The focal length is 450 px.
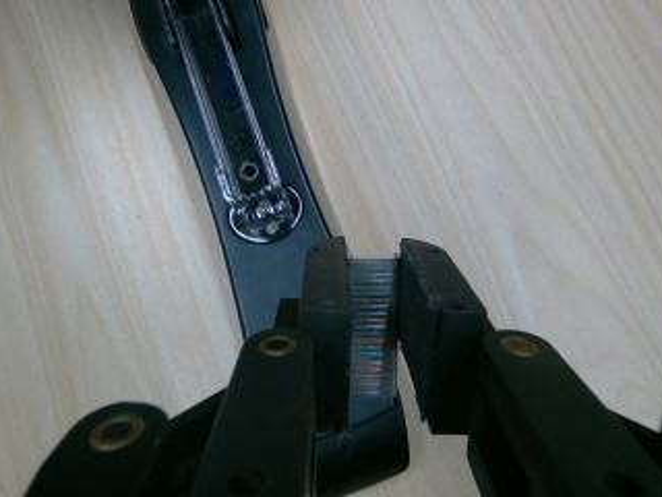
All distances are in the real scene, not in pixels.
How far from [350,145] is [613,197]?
0.114 meters

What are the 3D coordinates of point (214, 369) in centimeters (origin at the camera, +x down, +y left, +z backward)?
(4.8, 4.6, -17.8)

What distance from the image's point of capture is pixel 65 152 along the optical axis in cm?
19.2

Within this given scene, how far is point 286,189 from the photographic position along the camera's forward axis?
0.171m

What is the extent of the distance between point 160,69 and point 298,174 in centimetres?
7.5

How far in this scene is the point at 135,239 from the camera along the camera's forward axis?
186 millimetres

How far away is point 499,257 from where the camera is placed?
18.5 centimetres

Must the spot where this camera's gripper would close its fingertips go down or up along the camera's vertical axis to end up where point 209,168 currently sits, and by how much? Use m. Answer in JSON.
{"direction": "up", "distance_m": 0.037}

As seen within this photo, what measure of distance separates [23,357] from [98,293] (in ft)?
0.124

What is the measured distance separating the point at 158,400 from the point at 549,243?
170 mm

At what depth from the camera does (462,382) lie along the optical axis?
0.253 feet

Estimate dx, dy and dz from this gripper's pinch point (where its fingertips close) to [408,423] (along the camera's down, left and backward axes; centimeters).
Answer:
(6.2, -2.1, -6.2)

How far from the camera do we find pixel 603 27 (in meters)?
0.202

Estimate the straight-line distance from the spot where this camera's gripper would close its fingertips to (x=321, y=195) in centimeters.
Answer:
8.3

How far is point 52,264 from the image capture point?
0.185 meters

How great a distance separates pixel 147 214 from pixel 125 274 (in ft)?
0.086

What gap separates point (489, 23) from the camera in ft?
0.664

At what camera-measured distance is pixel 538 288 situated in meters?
0.183

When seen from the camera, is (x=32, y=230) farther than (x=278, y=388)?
Yes

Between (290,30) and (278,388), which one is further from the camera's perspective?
(290,30)

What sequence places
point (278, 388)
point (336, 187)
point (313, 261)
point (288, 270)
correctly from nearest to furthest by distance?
point (278, 388)
point (313, 261)
point (288, 270)
point (336, 187)

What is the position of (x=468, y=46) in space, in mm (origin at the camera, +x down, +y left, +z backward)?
(-91, -62, -200)

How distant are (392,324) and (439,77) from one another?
0.134 meters

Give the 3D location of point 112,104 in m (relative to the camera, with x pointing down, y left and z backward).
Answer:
(-0.063, 0.095, -0.196)

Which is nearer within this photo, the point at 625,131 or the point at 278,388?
the point at 278,388

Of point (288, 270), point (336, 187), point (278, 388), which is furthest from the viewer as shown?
point (336, 187)

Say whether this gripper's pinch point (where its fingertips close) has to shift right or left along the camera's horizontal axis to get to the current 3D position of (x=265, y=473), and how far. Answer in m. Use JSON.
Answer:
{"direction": "left", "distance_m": 0.017}
